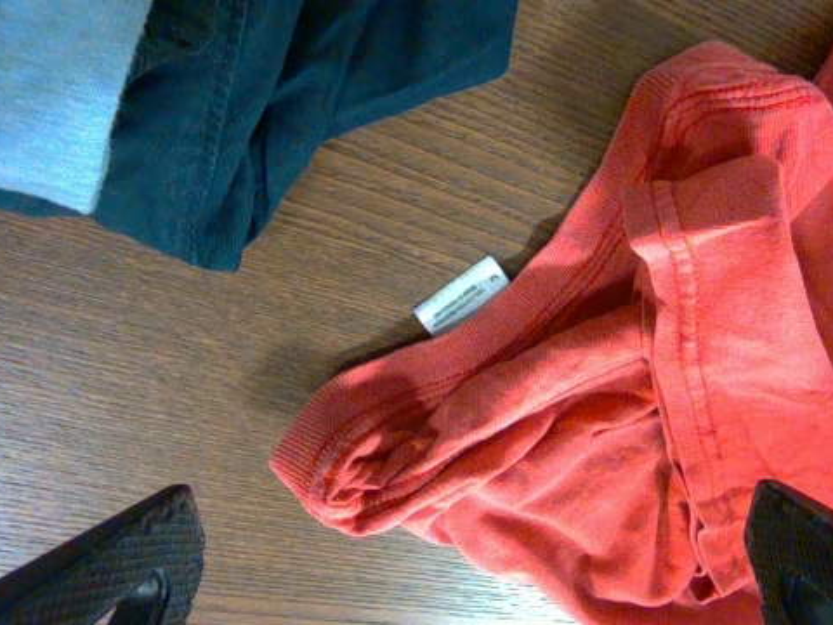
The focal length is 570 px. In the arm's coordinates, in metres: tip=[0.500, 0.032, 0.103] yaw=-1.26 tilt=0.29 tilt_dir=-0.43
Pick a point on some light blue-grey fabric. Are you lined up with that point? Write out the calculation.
Light blue-grey fabric: pixel (23, 58)
Where the gripper would land: (418, 338)
Gap right in the image ~ -0.074 m
Gap up in the image ~ 0.074 m
Image right, in the arm's axes = (cos(yaw), sin(yaw)) = (cos(-1.26), sin(-1.26)) = (0.306, -0.952)
Image up, in the arm's axes = (-sin(yaw), cos(yaw)) = (0.952, 0.306)
Move = gap right * image right + gap up * image up = -0.074 * (0.306, -0.952) + 0.074 * (0.952, 0.306) = (0.048, 0.093) m
Target = tip + move = (0.500, 0.032) + (0.048, 0.093) = (0.548, 0.125) m
Distance to move = sqrt(0.048**2 + 0.093**2) = 0.105 m
Lined up (within 0.02 m)? 0.105 >= 0.02, so no
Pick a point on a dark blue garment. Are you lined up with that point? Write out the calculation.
Dark blue garment: pixel (262, 75)
Where the gripper would land: (418, 338)
Gap right in the image ~ -0.040 m
Gap up in the image ~ 0.079 m
Image right, in the arm's axes = (cos(yaw), sin(yaw)) = (cos(-1.26), sin(-1.26)) = (0.306, -0.952)
Image up, in the arm's axes = (-sin(yaw), cos(yaw)) = (0.952, 0.306)
Move = gap right * image right + gap up * image up = -0.040 * (0.306, -0.952) + 0.079 * (0.952, 0.306) = (0.063, 0.062) m
Target = tip + move = (0.500, 0.032) + (0.063, 0.062) = (0.563, 0.094) m
Distance to move = sqrt(0.063**2 + 0.062**2) = 0.088 m
Lined up (within 0.02 m)? 0.088 >= 0.02, so no
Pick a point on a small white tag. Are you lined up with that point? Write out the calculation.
Small white tag: pixel (471, 289)
Where the gripper would land: (418, 338)
Gap right in the image ~ 0.019 m
Gap up in the image ~ 0.016 m
Image right, in the arm's axes = (cos(yaw), sin(yaw)) = (cos(-1.26), sin(-1.26)) = (0.306, -0.952)
Image up, in the arm's axes = (-sin(yaw), cos(yaw)) = (0.952, 0.306)
Move = gap right * image right + gap up * image up = 0.019 * (0.306, -0.952) + 0.016 * (0.952, 0.306) = (0.021, -0.013) m
Target = tip + move = (0.500, 0.032) + (0.021, -0.013) = (0.521, 0.019) m
Distance to move = sqrt(0.021**2 + (-0.013)**2) = 0.025 m
Lined up (within 0.02 m)? 0.025 >= 0.02, so no
